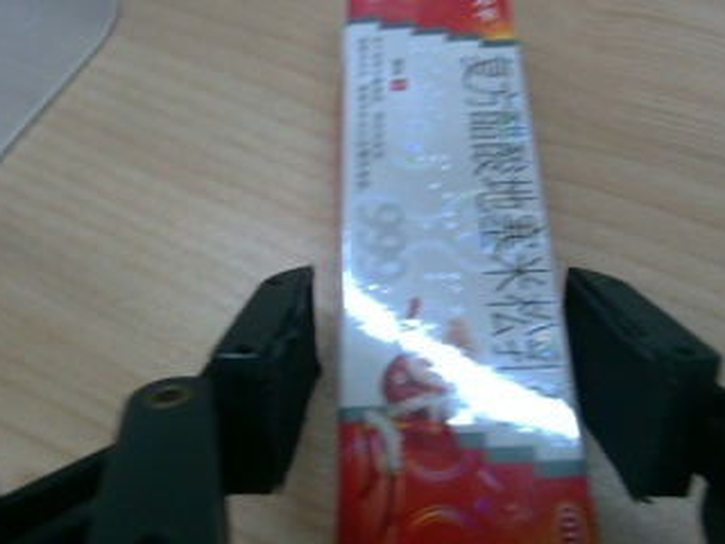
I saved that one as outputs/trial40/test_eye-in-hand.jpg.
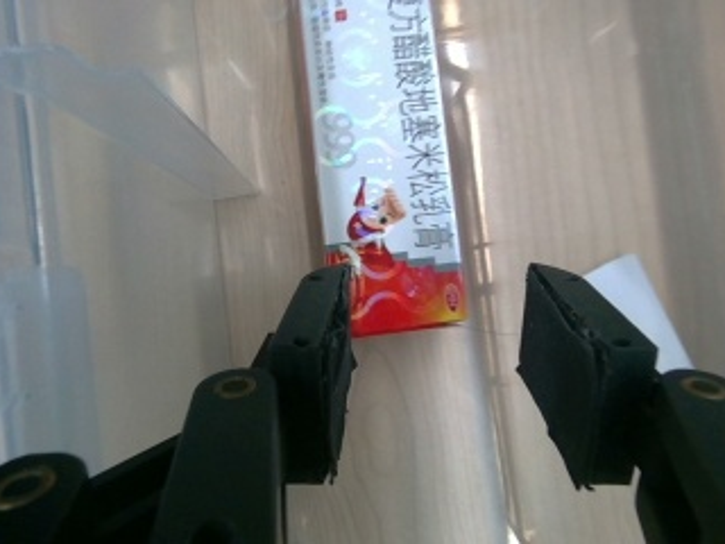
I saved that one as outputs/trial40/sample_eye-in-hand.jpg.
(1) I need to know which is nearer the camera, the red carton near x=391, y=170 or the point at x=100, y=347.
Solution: red carton near x=391, y=170
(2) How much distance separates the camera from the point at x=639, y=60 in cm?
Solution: 17.5
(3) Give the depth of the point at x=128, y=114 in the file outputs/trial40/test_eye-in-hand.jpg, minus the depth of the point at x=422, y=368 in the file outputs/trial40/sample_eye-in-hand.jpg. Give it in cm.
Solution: -3.0
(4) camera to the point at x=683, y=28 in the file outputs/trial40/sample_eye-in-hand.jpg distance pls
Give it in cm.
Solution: 17.5
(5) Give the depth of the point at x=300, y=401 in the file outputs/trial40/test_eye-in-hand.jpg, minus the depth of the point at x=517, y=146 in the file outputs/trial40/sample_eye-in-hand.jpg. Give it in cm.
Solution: -9.2
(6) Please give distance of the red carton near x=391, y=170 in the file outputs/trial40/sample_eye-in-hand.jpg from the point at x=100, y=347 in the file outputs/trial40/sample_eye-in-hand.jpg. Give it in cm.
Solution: 11.5
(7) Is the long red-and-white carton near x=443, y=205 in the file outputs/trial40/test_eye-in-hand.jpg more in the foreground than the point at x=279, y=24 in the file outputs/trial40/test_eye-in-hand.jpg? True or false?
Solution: True.
